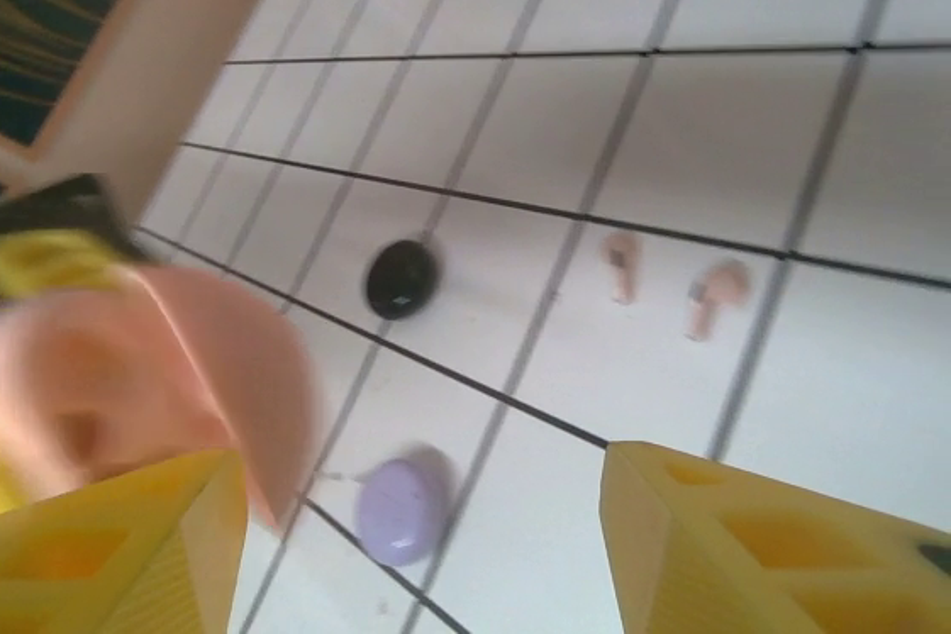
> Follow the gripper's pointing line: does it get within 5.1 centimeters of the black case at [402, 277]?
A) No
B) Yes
A
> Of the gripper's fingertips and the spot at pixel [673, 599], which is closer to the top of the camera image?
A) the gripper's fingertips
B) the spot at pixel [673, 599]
A
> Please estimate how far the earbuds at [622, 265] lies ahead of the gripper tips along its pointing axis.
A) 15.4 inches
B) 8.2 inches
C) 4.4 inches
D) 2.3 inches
B
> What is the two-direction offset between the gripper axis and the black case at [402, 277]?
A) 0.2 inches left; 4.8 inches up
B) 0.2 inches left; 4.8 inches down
B
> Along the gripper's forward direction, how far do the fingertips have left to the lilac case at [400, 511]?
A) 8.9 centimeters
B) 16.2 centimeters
B
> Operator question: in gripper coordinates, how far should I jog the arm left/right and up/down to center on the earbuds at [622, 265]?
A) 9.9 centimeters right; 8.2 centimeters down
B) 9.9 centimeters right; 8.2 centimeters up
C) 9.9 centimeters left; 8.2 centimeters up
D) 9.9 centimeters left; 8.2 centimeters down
A
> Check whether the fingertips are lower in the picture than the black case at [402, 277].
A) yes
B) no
A
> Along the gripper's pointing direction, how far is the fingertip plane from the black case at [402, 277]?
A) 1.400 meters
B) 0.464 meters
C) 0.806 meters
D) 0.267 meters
D
